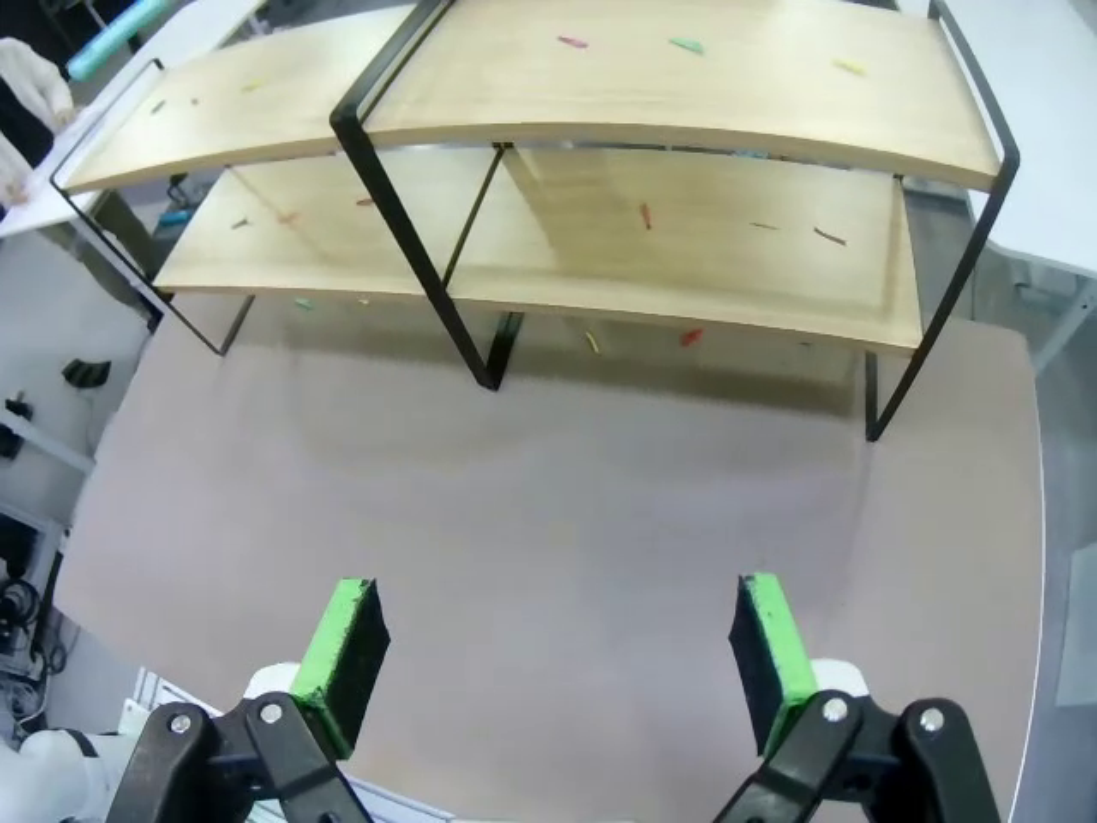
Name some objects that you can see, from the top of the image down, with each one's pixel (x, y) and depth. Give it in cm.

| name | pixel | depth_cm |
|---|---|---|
| white table | [199, 28] | 144.4 |
| wooden shelf | [821, 81] | 31.2 |
| wooden shelf | [266, 98] | 42.7 |
| wooden shelf | [803, 251] | 47.2 |
| white table | [557, 556] | 56.9 |

